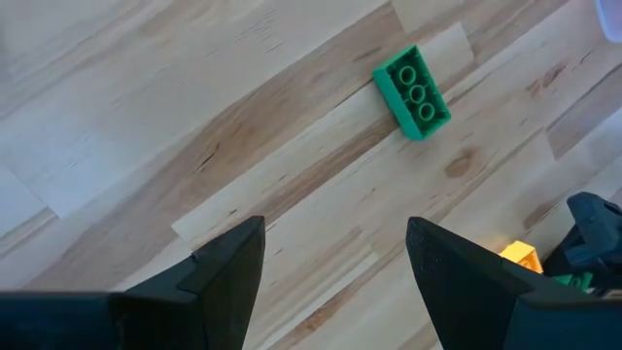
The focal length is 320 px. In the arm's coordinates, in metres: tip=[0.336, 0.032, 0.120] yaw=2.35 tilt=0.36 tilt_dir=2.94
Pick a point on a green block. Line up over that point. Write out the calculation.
Green block: at (402, 77)
Going straight down, the gripper lands at: (274, 177)
Offset right in the image: about 0.098 m
Offset up in the image: about 0.075 m
Image right, in the arm's axes = (cos(yaw), sin(yaw)) = (cos(2.35), sin(2.35)) = (-0.703, 0.711)
Image up, in the arm's axes = (-sin(yaw), cos(yaw)) = (-0.711, -0.703)
Move = offset right * image right + offset up * image up = 0.098 * (-0.703, 0.711) + 0.075 * (-0.711, -0.703) = (-0.122, 0.017) m
Target = tip + move = (0.336, 0.032) + (-0.122, 0.017) = (0.214, 0.049) m
Distance to move = sqrt((-0.122)^2 + 0.017^2) = 0.123 m
Lined up before moving (within 0.02 m)? 0.123 >= 0.02, so no
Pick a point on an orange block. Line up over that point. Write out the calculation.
Orange block: at (519, 253)
Going straight down, the gripper lands at: (274, 177)
Offset right in the image: about 0.233 m
Offset up in the image: about -0.084 m
Image right, in the arm's axes = (cos(yaw), sin(yaw)) = (cos(2.35), sin(2.35)) = (-0.703, 0.711)
Image up, in the arm's axes = (-sin(yaw), cos(yaw)) = (-0.711, -0.703)
Move = offset right * image right + offset up * image up = 0.233 * (-0.703, 0.711) + (-0.084) * (-0.711, -0.703) = (-0.104, 0.225) m
Target = tip + move = (0.336, 0.032) + (-0.104, 0.225) = (0.232, 0.257) m
Distance to move = sqrt((-0.104)^2 + 0.225^2) = 0.248 m
Lined up before moving (within 0.02 m)? 0.248 >= 0.02, so no
